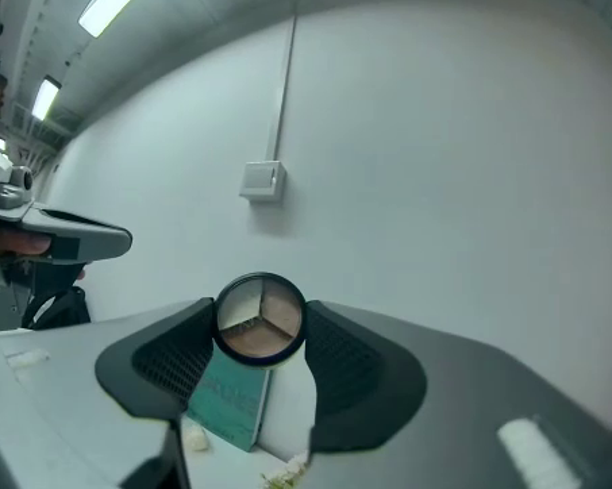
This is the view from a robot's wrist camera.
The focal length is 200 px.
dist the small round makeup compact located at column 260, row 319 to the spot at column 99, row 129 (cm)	216
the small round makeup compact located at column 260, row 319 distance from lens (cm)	10
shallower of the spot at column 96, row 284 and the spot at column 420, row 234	spot at column 420, row 234
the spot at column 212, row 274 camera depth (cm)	45
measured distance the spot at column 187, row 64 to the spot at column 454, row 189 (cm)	133
